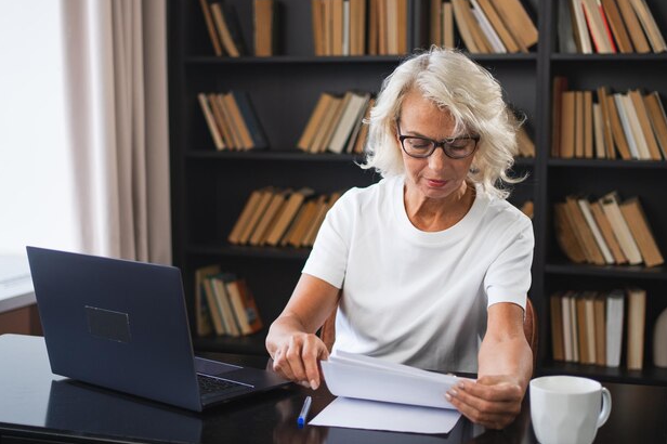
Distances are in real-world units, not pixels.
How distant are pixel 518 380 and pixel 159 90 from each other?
231 centimetres

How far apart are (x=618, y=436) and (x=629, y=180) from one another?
7.61 feet

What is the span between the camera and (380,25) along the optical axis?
3.58m

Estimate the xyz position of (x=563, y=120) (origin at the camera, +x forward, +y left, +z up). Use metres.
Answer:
(3.46, -0.83, 0.36)

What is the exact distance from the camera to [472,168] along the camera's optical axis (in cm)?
212

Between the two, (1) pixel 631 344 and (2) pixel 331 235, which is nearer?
(2) pixel 331 235

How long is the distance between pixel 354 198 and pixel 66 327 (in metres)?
0.78

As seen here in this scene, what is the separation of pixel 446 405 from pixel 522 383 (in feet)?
0.65

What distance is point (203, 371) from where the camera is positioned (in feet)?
5.85

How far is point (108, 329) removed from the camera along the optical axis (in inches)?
63.2

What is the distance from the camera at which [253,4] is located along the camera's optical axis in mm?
3859

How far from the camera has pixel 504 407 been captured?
1.49 m

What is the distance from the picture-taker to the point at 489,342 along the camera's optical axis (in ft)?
6.06

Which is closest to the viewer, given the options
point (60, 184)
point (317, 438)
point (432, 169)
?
point (317, 438)

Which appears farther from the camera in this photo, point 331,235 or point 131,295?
point 331,235

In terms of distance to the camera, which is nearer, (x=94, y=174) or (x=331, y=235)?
(x=331, y=235)

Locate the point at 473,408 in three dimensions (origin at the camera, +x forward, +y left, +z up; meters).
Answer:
(1.48, -0.22, -0.29)

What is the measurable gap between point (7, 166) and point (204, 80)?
1.04 meters

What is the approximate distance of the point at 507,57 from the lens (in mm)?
3411

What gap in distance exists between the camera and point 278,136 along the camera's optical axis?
13.1ft

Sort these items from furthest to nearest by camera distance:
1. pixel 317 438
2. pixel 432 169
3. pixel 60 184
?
pixel 60 184 > pixel 432 169 > pixel 317 438

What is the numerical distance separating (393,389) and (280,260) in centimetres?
253

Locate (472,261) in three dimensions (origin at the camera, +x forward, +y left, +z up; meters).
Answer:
(2.06, -0.30, -0.08)
